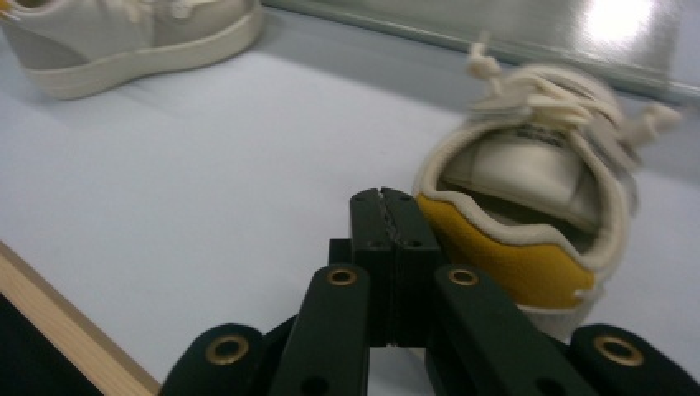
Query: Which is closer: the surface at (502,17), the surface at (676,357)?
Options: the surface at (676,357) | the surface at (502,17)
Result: the surface at (676,357)
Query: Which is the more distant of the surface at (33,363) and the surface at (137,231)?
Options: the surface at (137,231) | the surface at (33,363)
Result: the surface at (137,231)
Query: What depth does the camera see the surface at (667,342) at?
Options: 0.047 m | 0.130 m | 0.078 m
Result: 0.130 m
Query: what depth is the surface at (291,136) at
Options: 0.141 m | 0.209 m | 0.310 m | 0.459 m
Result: 0.209 m
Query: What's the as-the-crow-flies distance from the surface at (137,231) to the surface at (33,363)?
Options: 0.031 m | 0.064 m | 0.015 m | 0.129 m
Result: 0.064 m
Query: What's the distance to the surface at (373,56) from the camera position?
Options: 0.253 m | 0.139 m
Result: 0.253 m
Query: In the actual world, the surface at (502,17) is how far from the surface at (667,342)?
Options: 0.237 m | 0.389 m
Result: 0.237 m
